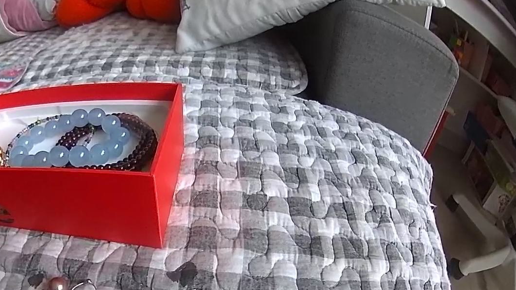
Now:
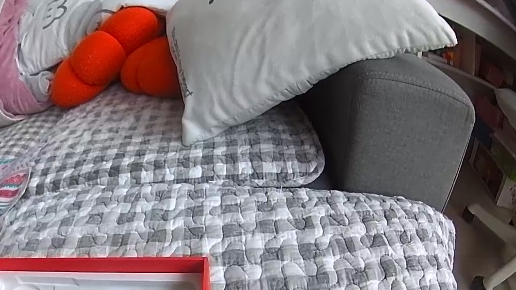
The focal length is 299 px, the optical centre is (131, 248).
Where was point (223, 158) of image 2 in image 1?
[211, 64]
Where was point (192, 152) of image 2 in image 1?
[183, 57]
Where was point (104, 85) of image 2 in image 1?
[108, 8]
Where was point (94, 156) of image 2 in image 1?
[90, 56]
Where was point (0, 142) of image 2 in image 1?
[0, 52]
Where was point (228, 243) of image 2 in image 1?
[204, 112]
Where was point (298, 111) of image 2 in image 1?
[289, 47]
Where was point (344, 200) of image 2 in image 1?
[320, 105]
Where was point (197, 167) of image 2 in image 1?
[185, 68]
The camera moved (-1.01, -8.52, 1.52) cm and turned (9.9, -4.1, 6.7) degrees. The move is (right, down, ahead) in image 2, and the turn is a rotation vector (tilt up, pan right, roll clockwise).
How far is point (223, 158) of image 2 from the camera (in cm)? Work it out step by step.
In image 1: (211, 64)
Lens distortion: too large to triangulate
Depth ≈ 35.1 cm
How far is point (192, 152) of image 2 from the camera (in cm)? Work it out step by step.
In image 1: (183, 57)
Lens distortion: too large to triangulate
Depth ≈ 37.4 cm
